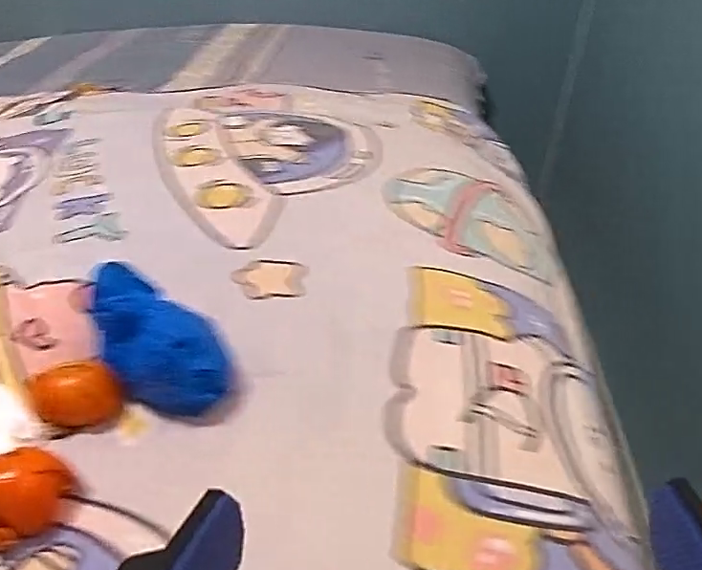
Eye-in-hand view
[request] What's the camera's distance to the spot at (177, 18)? Give it in centimeters.
[reply] 155.9cm
[request] From the camera's viewpoint, is the spot at (604, 536) closer in than the spot at (540, 45)? Return a boolean.
[reply] true
[request] Find the distance between the spot at (213, 562) and the camera. Give it in centimeters.
[reply] 9.7cm
